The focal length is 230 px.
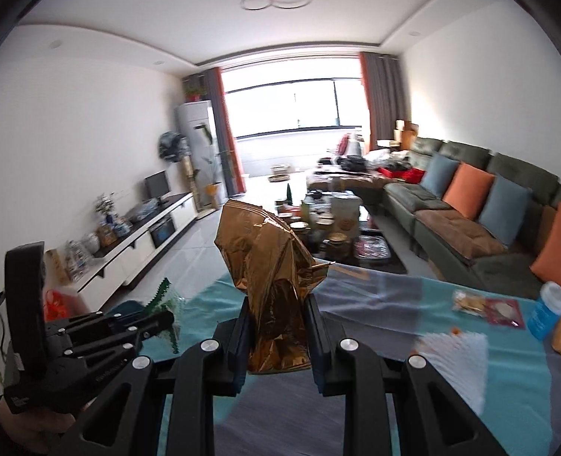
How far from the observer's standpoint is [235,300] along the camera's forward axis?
0.350 m

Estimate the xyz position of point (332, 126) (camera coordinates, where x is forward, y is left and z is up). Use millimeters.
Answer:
(4688, -1152, 2300)

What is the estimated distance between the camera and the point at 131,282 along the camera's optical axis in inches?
65.77

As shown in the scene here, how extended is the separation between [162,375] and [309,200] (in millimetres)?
1712

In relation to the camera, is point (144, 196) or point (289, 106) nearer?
point (144, 196)

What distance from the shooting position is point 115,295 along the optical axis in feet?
5.075

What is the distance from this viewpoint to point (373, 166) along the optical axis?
2.712 m

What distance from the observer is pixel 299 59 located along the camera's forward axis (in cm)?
312.9

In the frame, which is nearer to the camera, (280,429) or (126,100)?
(280,429)

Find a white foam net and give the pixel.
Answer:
(458, 358)

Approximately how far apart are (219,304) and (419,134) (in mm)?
3627

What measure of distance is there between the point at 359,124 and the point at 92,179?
501.0 centimetres

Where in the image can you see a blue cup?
(549,313)

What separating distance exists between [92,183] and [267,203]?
92.24 inches

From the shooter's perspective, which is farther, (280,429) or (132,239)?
(132,239)

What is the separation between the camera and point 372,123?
3.170 metres

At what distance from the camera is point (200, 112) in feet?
10.032

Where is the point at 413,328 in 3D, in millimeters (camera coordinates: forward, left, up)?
(248, -179, -130)

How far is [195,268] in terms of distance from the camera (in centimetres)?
188.7

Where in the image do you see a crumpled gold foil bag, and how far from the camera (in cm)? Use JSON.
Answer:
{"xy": [275, 273], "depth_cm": 10.3}
